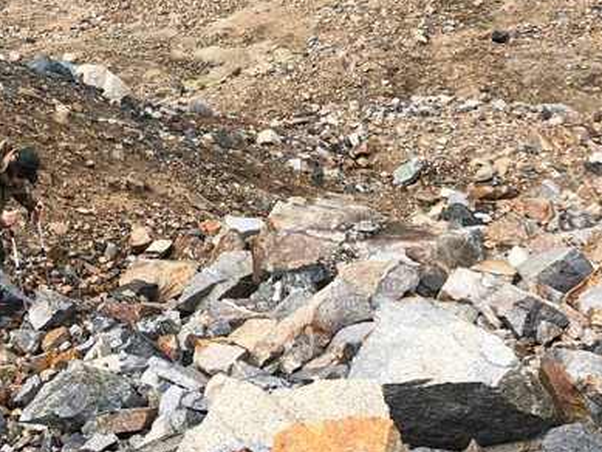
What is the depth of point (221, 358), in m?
5.725
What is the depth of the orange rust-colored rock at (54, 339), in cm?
664.1
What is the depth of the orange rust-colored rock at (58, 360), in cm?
621.9
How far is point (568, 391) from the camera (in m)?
4.938
